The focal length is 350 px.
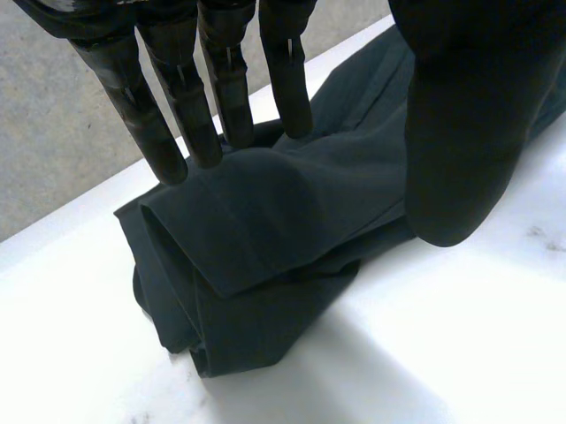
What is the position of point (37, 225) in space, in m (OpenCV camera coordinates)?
(-0.450, 0.020, 0.629)

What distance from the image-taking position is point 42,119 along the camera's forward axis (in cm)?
60.3

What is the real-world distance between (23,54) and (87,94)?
10.3 cm

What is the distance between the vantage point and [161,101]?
69.4 cm

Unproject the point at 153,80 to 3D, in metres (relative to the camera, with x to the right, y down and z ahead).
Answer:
(-0.254, -0.262, 0.672)

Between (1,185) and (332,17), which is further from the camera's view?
(332,17)

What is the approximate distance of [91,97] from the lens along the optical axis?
0.63 m

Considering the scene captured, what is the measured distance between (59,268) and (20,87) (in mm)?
321

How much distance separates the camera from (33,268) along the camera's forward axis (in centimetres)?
52.4

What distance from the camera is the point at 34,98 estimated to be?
1.931 feet

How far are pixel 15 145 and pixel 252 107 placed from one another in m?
0.43

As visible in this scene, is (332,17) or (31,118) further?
(332,17)

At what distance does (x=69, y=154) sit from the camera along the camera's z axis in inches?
25.19

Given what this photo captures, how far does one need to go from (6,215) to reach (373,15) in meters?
0.94

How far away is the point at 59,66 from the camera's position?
0.59m

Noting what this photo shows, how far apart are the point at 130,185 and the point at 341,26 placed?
0.64 m

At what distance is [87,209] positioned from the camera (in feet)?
2.02

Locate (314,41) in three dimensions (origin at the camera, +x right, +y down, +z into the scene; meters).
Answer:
(0.074, -0.418, 0.833)

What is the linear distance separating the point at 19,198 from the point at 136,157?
0.21 meters

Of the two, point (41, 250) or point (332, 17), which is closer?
point (41, 250)

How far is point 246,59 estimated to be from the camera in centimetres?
76.2
